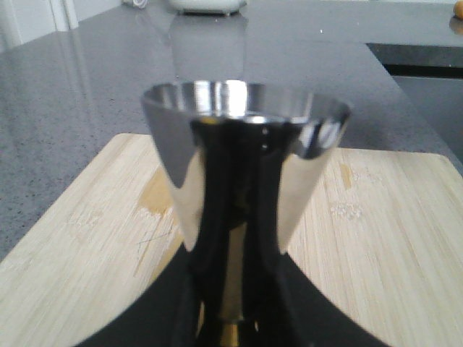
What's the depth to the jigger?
5.8 centimeters
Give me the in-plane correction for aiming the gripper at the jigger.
0.2 centimeters right, 5.3 centimeters up
